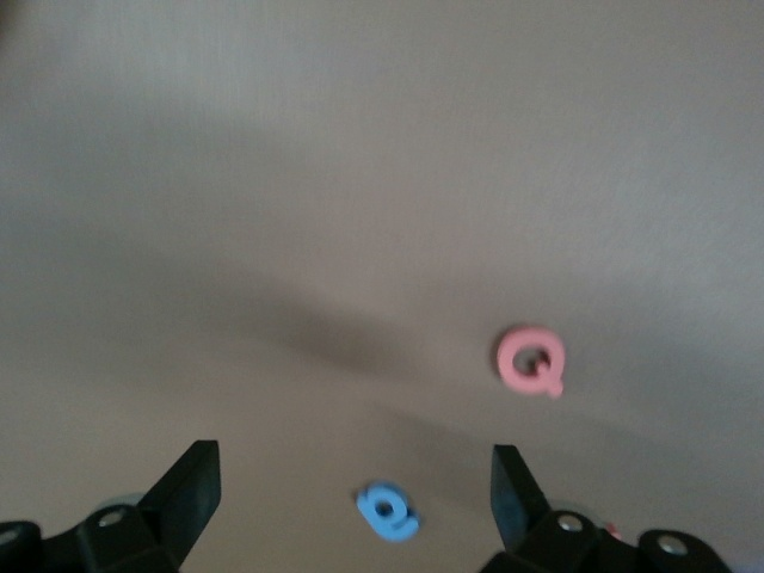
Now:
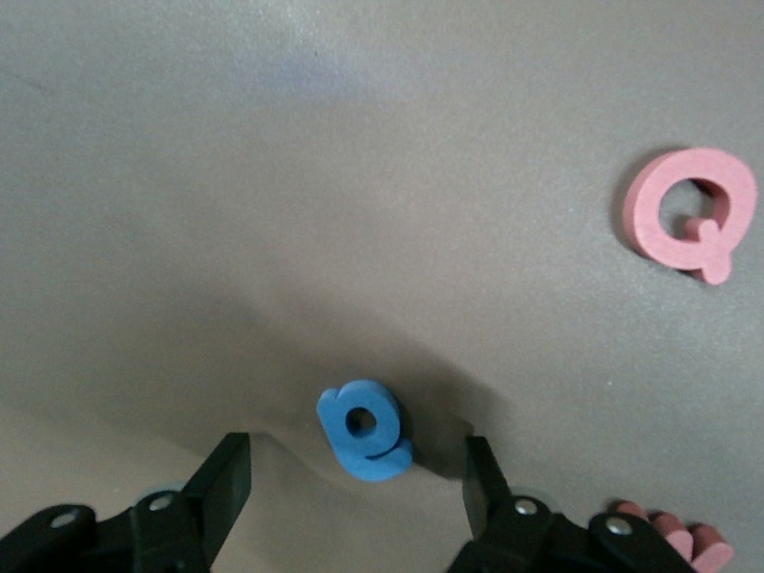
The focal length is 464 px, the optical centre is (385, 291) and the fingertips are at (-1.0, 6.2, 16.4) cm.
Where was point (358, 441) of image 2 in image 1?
[385, 519]
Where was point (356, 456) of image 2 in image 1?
[385, 528]
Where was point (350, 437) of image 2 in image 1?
[380, 518]
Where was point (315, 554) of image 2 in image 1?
out of view
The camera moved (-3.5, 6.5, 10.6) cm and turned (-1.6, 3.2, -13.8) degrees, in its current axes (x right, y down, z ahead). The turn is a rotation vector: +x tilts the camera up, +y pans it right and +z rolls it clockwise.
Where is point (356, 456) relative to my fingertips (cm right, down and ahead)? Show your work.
Same point in image 1: (385, 528)
Lens distortion: small
Without the rotation = (385, 528) rotated by (1.6, -3.2, 13.8) degrees = (305, 503)
Parallax in x = 305 - 356 = -51 px
Pixels from centre = 305 - 385 = -80 px
Depth = (focal length * move right - pixels from centre * move ahead) / parallax = (464 * (-3.5) - (-80) * 10.6) / (-51) = (-1624 - (-848)) / (-51) = -776 / (-51) = 15.2 cm
Right of the camera = (x - centre x) * depth / focal length = (356 - 385) * 15.2 / 464 = -0.9 cm
Down from the camera = (y - centre y) * depth / focal length = (456 - 291) * 15.2 / 464 = 5.4 cm
Offset = (right, down, depth) - fingertips = (-0.9, 5.4, 15.2) - (-1.0, 6.2, 16.4) = (0.1, -0.8, -1.2) cm
Between the fingers? yes
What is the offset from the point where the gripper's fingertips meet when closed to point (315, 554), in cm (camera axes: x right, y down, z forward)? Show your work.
Same point in image 1: out of view, so can't triangulate
Depth by eye ~ 16.4 cm
Right of the camera = (x - centre x) * depth / focal length = (315 - 385) * 16.4 / 464 = -2.5 cm
Down from the camera = (y - centre y) * depth / focal length = (554 - 291) * 16.4 / 464 = 9.3 cm
Offset = (right, down, depth) - fingertips = (-2.5, 9.3, 16.4) - (-1.0, 6.2, 16.4) = (-1.5, 3.1, 0.0) cm
Between the fingers? no
